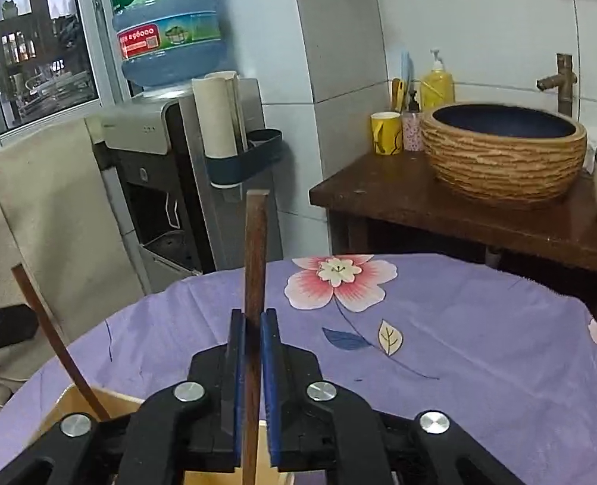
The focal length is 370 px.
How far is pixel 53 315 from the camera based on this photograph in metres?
0.855

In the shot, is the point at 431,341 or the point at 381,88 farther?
the point at 381,88

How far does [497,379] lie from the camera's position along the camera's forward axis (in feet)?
1.055

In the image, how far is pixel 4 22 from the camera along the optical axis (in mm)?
610

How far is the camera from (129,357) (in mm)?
400

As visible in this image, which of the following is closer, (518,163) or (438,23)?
(518,163)

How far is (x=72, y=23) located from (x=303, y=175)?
810mm

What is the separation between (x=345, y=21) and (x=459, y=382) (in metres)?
0.844

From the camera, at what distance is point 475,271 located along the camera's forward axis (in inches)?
18.80

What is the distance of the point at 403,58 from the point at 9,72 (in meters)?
1.100

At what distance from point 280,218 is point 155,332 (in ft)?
2.095

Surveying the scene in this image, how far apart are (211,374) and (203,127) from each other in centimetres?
68.6

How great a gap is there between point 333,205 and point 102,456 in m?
0.758

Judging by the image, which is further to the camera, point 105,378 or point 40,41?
point 40,41

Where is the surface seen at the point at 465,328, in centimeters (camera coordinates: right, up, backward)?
(19.9, -10.1, -39.4)

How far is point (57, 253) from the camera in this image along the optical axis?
0.834m

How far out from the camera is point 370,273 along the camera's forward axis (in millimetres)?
512

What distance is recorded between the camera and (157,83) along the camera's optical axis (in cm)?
74.9

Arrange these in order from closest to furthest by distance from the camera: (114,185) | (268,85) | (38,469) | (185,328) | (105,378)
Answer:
(38,469) < (105,378) < (185,328) < (268,85) < (114,185)

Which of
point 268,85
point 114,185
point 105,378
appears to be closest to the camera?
point 105,378

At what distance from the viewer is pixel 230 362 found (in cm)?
9.3

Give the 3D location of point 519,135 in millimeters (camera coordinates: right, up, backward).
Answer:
(557, 252, -762)

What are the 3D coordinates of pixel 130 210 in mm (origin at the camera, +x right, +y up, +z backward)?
(-470, 87, -952)
